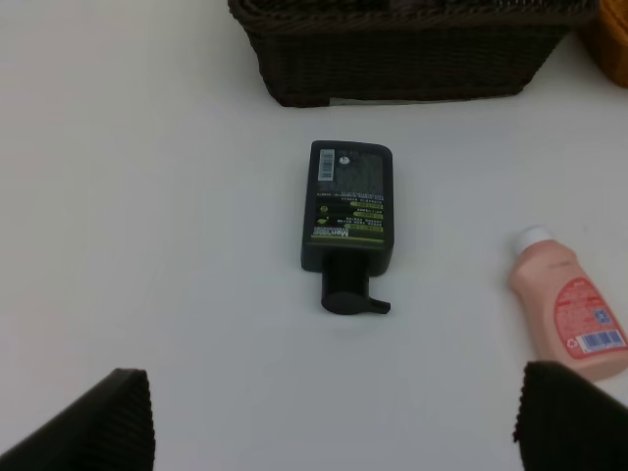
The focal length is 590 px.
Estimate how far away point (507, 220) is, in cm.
47.0
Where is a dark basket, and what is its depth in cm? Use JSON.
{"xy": [324, 49], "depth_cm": 46.9}
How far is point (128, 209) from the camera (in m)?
0.452
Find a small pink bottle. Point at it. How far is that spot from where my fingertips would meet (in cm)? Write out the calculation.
Where the fingertips would meet: pixel (335, 384), depth ≈ 12.4 cm
Small pink bottle: pixel (576, 331), depth ≈ 37.6 cm
Ahead = object depth − fingertip depth = 37.6 − 12.4 = 25.2 cm
Right of the fingertips ≈ 15.8 cm
Down from the fingertips ≈ 2.7 cm
Straight-line distance = √(ahead² + right² + down²) = √(25.2² + 15.8² + 2.7²) = 29.9 cm
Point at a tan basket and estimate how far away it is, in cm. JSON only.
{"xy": [604, 36], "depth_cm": 55.4}
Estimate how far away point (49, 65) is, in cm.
53.6
